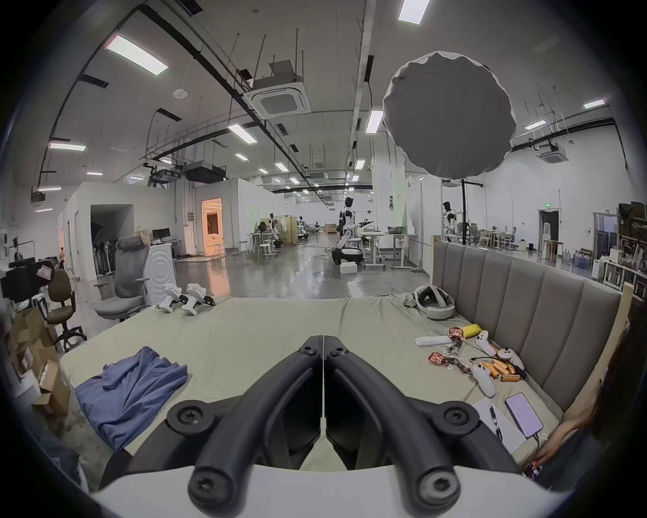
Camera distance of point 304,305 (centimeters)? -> 112.6 centimeters
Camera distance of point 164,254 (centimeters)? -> 220.8 centimeters
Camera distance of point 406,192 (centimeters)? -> 369.2 centimeters
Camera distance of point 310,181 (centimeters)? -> 790.6 centimeters
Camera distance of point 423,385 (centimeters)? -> 45.1 centimeters
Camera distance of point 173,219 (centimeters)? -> 613.1 centimeters
